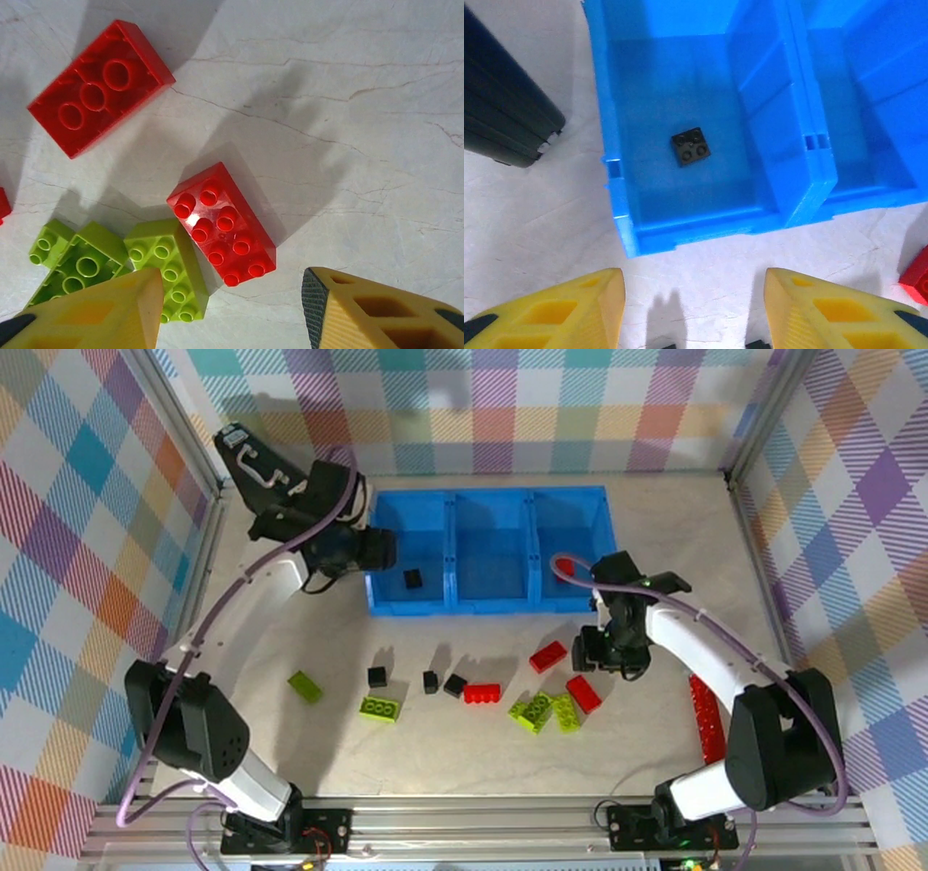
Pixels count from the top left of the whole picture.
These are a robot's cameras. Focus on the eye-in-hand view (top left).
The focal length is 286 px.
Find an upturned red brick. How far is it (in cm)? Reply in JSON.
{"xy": [100, 87], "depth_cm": 12.8}
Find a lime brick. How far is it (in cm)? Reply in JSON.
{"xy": [168, 272], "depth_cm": 16.6}
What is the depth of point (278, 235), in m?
0.169
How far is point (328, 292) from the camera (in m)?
0.072
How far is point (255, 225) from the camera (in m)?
0.156
